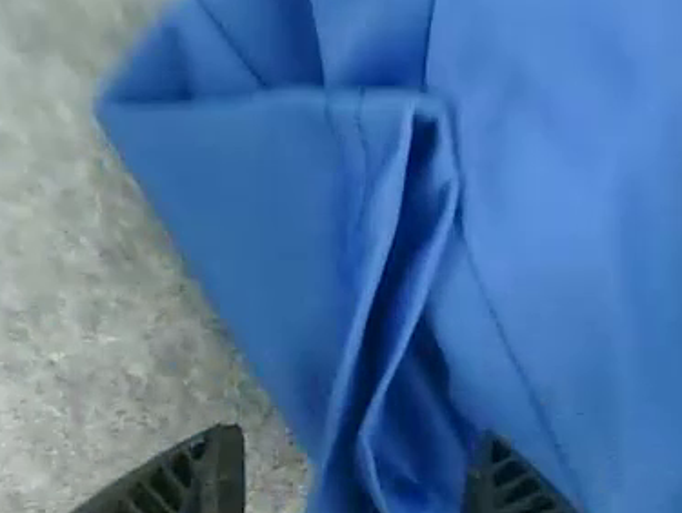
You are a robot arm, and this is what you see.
Does pixel (166, 395) lie farther from the camera than the blue shirt at pixel (590, 193)? True or false?
True
What's the as-the-crow-flies distance from pixel (510, 53) to pixel (533, 268)? A rough figure will do.
Looks like 0.04m.
How far off is pixel (341, 210) from the blue shirt at pixel (590, 193)? A rough figure will do.
I get 0.04m.
Estimate depth: pixel (341, 210). A rough figure will do.
It's roughly 0.14m from the lens.
Checking: how far is pixel (268, 68) from my camera right now? A rough figure will do.
0.15m from the camera.
